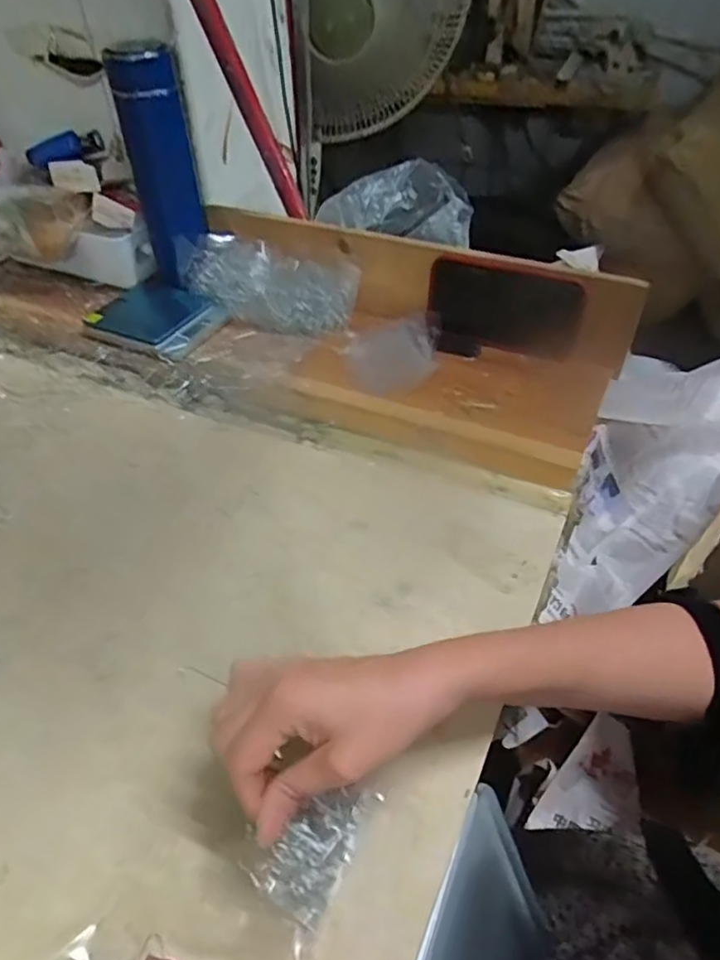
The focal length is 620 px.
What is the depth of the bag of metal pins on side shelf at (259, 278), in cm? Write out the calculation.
Edges: (179, 261), (354, 307)
True size ≈ 19.8 cm
Size in the image = √((354 − 179)² + (307 − 261)²) = 181 px
Distance = focal length × true size ÷ size in the image = 620 × 19.8 ÷ 181 = 67.8 cm
